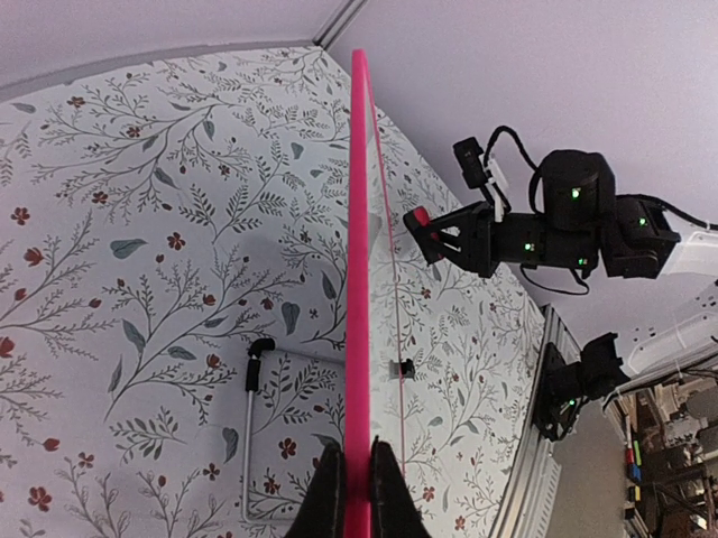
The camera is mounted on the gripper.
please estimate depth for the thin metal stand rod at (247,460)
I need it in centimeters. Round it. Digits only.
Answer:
26
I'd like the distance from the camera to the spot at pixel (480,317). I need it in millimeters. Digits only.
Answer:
550
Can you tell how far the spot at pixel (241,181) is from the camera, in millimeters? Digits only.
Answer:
389
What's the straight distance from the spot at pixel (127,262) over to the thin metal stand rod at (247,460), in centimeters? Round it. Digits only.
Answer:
18
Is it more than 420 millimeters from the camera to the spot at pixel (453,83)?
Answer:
Yep.
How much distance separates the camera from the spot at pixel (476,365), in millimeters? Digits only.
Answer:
489
